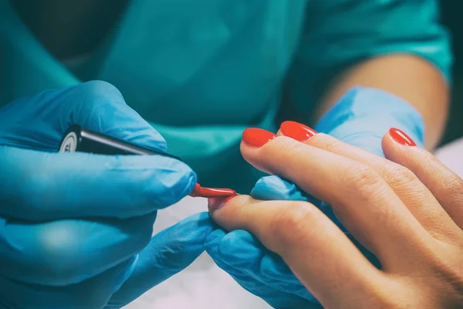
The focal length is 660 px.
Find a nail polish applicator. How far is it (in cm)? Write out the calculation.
Location: (123, 147)
Endpoints: (65, 132), (235, 194)
Size in pixels = sqrt((235 - 65)^2 + (194 - 132)^2) = 181 px
Real size: about 6.5 cm
Depth = focal length * real size / size in pixels = 660 * 6.5 / 181 = 23.7 cm
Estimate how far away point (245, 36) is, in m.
0.350
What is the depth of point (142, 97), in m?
0.335
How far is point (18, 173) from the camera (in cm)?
23.0
